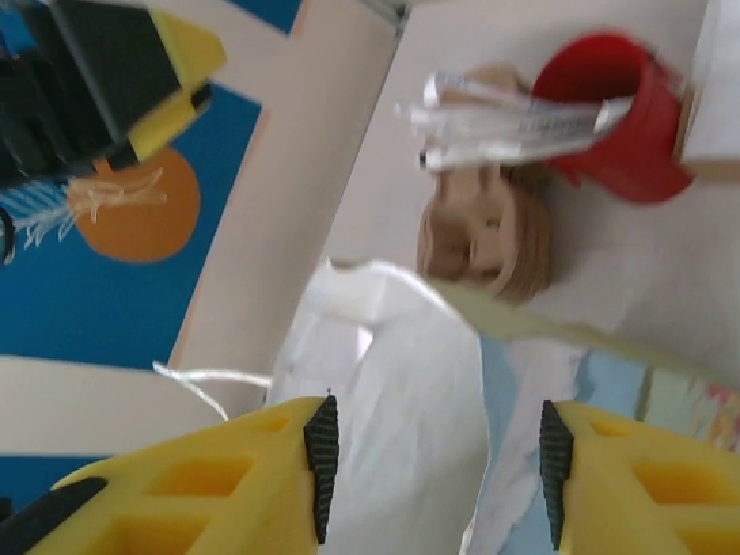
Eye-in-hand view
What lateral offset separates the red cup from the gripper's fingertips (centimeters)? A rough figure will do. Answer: Maybe 12 cm right.
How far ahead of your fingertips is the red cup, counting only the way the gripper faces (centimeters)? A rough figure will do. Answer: Close to 35 cm.
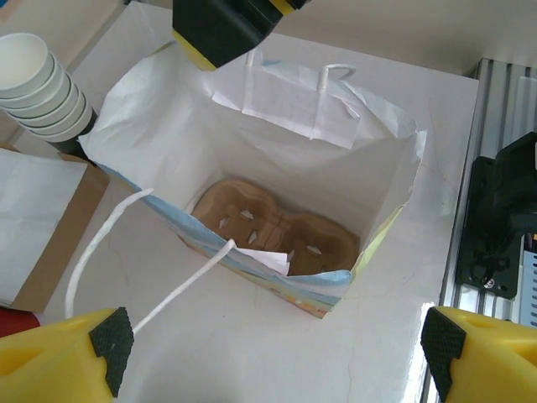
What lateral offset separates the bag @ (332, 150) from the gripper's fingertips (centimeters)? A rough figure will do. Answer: Maybe 5 cm right.
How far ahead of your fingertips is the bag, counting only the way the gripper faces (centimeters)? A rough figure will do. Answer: Close to 21 cm.
